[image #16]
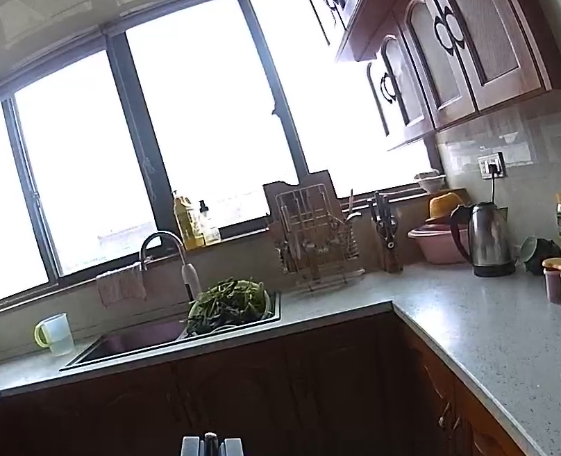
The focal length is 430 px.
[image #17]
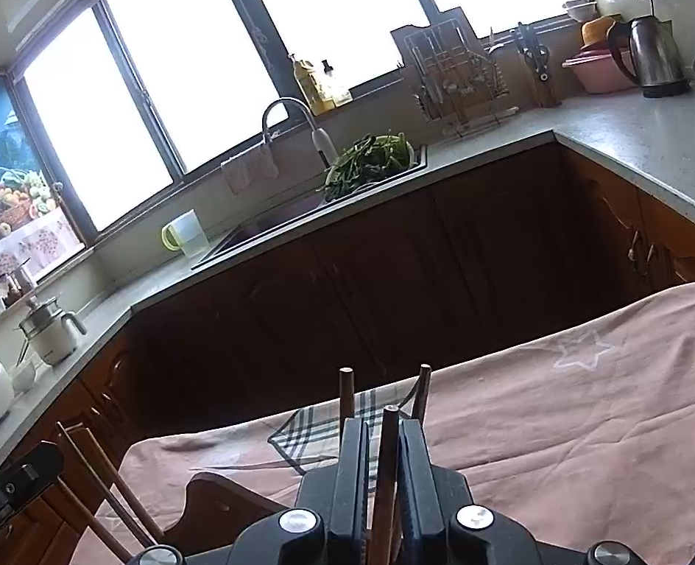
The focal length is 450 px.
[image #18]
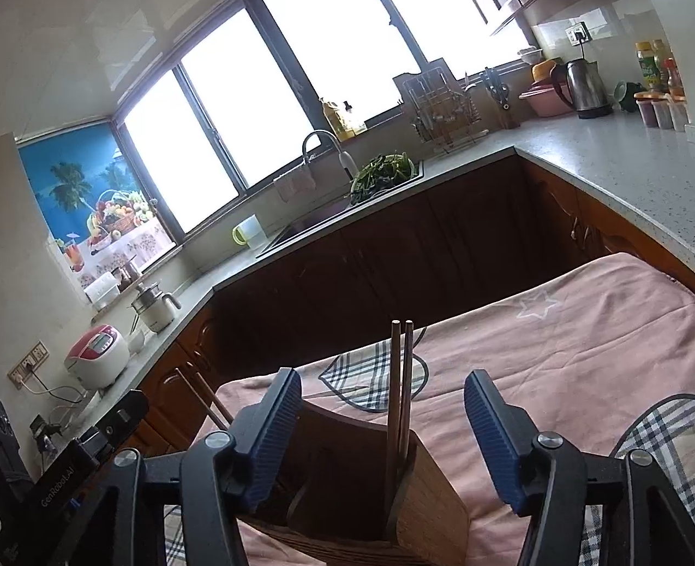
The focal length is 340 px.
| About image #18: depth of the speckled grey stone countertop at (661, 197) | 0.33 m |
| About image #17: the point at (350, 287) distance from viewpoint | 1.29 m |
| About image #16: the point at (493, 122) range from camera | 1.36 m |
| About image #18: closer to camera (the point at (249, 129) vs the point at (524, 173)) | the point at (524, 173) |
